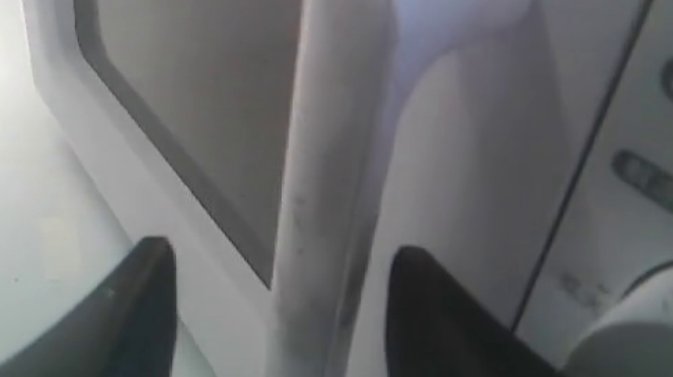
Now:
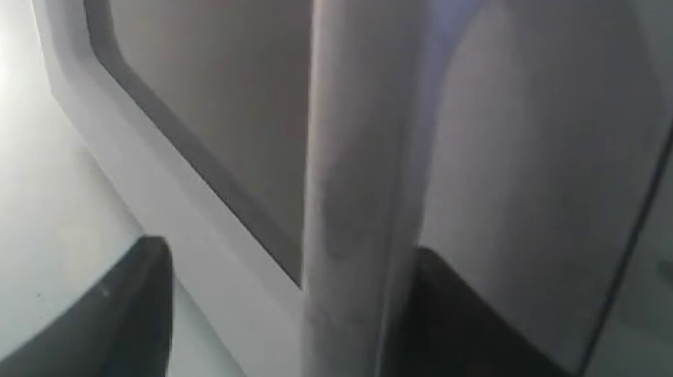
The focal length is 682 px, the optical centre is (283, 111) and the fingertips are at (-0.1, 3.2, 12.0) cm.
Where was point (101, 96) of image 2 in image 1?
[85, 92]
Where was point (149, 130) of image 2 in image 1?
[129, 129]
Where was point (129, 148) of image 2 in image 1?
[110, 145]
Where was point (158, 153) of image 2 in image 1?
[138, 151]
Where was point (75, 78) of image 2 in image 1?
[60, 72]
